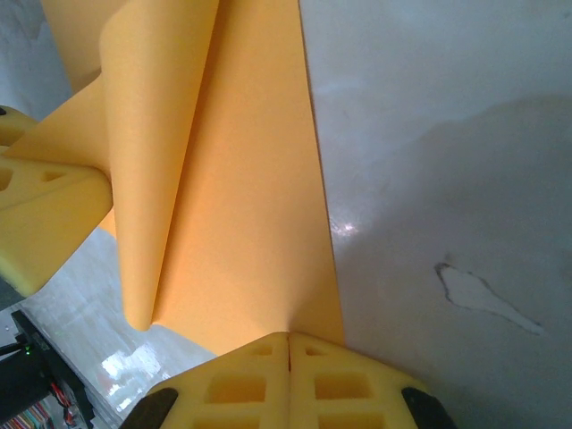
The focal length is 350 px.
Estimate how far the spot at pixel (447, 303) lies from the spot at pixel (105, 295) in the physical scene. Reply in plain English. distance from the spot at pixel (105, 295) to the spot at pixel (447, 303) is roughly 180 millimetres
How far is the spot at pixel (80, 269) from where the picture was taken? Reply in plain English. From the viewpoint of this photo, the spot at pixel (80, 269) is 200 millimetres away.
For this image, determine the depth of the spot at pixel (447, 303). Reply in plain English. The camera sees the spot at pixel (447, 303) at a depth of 60 millimetres.
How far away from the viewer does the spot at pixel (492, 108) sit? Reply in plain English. From where the picture was taken, the spot at pixel (492, 108) is about 46 millimetres away.
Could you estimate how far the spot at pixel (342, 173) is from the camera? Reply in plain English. Along the camera's viewing axis, the spot at pixel (342, 173) is 64 millimetres out.
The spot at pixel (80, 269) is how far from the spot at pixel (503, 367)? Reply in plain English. Taking depth into account, the spot at pixel (503, 367) and the spot at pixel (80, 269) are 210 millimetres apart.
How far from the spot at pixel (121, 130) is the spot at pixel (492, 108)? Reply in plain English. The spot at pixel (492, 108) and the spot at pixel (121, 130) are 69 millimetres apart.
